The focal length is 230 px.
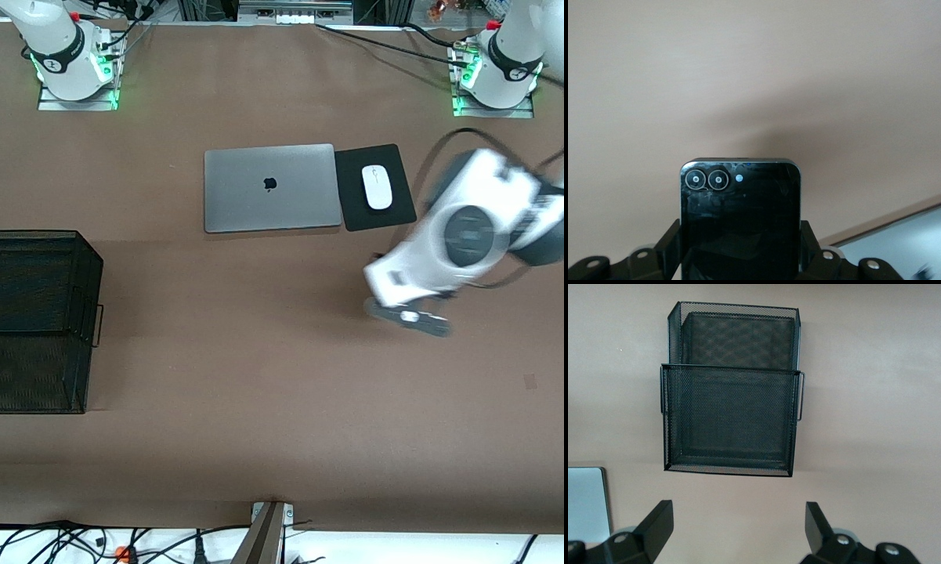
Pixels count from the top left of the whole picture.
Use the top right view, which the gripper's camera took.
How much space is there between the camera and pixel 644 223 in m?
0.333

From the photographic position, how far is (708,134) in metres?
0.302

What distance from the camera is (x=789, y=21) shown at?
0.886 ft

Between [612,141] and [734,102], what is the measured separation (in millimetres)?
170

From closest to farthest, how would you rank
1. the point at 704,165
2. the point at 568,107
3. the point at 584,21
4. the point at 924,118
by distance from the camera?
1. the point at 704,165
2. the point at 584,21
3. the point at 568,107
4. the point at 924,118

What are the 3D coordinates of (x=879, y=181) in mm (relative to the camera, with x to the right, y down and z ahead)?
(183, 57, 334)

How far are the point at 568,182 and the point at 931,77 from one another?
20.07 inches

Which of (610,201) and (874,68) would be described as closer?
(874,68)

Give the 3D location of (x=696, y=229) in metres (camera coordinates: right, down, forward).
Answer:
(-0.035, 0.051, 0.131)

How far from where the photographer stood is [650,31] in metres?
0.265

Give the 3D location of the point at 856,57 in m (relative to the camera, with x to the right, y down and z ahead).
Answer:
(0.126, -0.108, 0.284)

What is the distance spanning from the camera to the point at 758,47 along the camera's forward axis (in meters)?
0.276

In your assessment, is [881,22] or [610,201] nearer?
[881,22]

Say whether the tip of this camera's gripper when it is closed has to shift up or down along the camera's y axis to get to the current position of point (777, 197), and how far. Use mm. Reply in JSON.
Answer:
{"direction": "up", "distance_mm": 31}

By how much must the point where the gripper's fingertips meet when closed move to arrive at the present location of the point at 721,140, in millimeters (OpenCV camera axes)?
(-36, -64, 142)

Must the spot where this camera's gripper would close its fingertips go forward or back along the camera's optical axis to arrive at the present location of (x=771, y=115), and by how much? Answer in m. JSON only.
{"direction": "forward", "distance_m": 0.136}

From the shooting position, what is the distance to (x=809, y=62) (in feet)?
0.932

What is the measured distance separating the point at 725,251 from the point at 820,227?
0.260 meters

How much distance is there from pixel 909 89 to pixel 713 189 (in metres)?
0.300

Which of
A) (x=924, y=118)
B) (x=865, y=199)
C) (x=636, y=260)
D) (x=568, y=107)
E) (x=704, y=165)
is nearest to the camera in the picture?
(x=636, y=260)

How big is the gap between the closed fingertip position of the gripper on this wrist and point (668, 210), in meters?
0.207

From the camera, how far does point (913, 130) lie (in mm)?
314

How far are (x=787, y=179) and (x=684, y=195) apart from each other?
6.0cm

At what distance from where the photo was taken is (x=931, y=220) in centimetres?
35.6

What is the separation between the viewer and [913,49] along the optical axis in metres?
0.284

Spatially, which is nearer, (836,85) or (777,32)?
(777,32)

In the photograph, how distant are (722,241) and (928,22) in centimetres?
34.1
